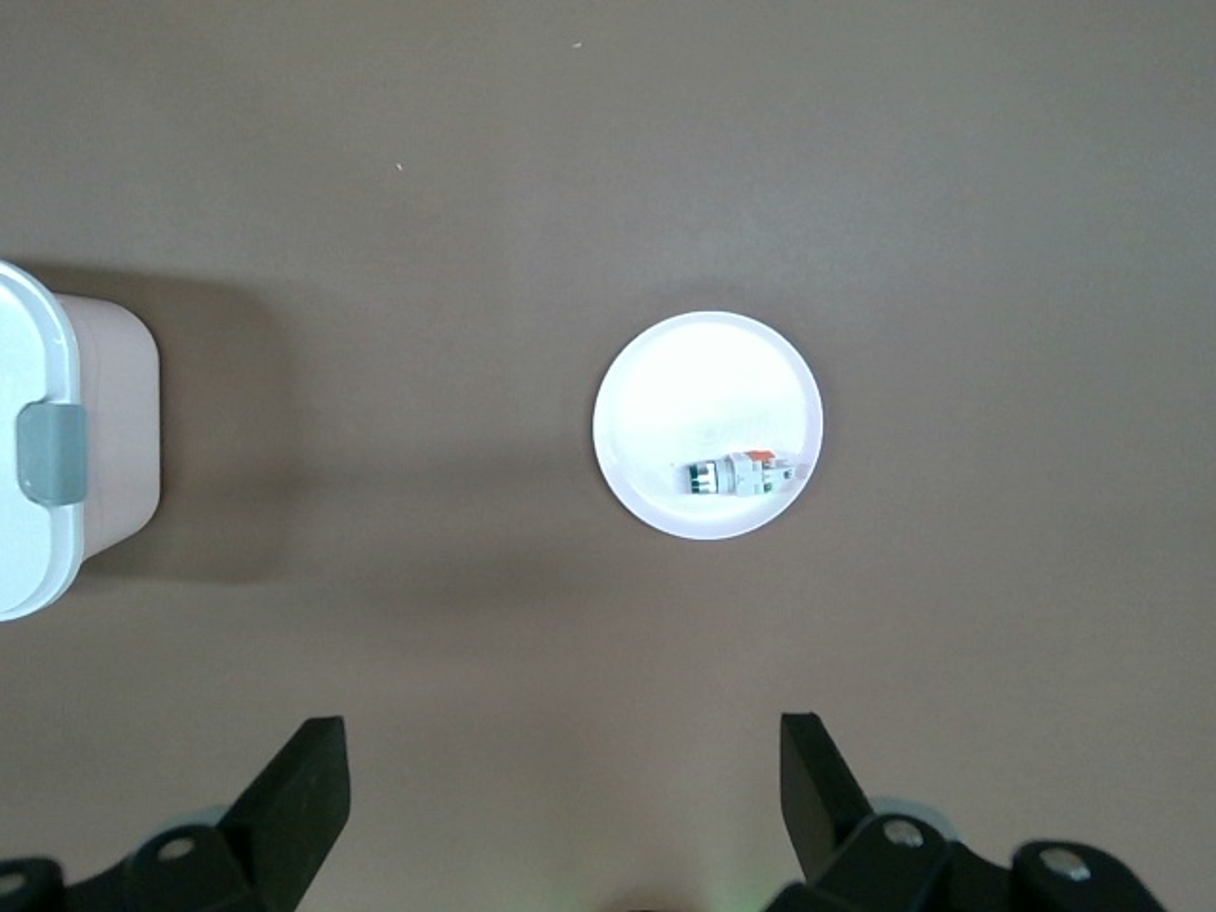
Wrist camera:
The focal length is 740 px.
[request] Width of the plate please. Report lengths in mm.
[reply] 185 mm
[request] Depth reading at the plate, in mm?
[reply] 601 mm
